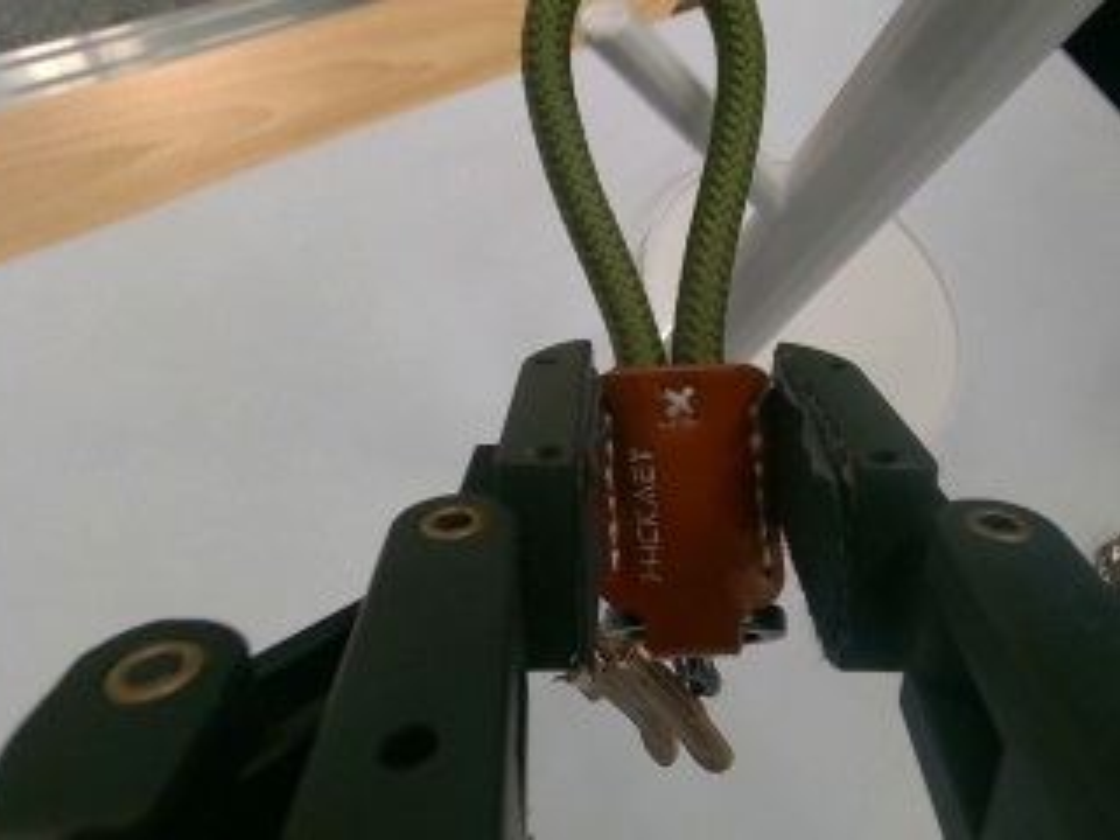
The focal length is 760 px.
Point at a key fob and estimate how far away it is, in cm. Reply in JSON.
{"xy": [687, 509], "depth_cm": 9.7}
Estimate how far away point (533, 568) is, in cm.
7.8
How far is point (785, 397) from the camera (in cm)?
9.6
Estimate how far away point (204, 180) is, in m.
0.331
